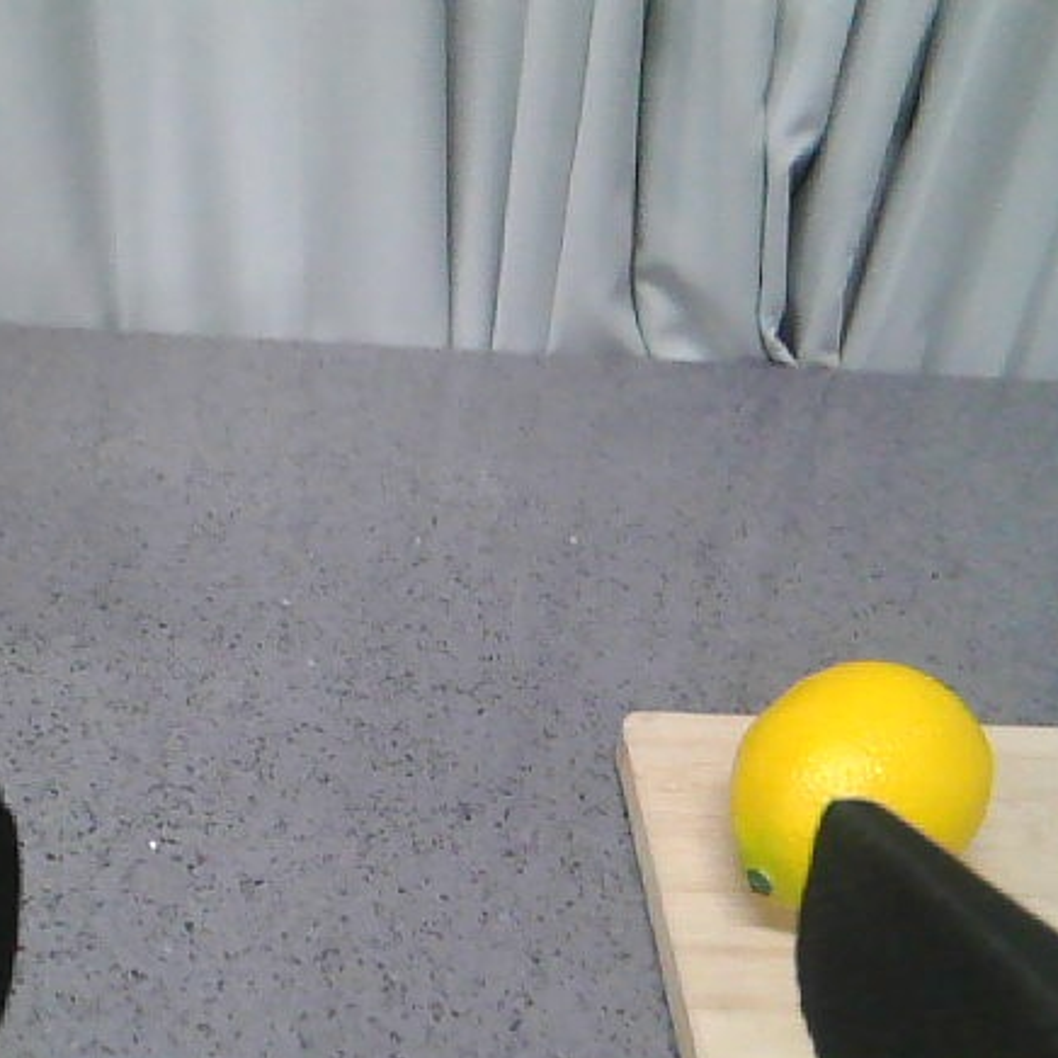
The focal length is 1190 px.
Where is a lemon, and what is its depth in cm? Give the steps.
Pixel: (869, 729)
Edge pixels: (733, 816), (982, 728)
Size in pixels = √((982 − 733)² + (816 − 728)²) = 264 px
True size ≈ 7.6 cm
Depth = focal length × true size / size in pixels = 1190 × 7.6 / 264 = 34.3 cm
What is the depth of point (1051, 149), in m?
0.676
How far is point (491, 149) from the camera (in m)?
0.655
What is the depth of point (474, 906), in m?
0.380
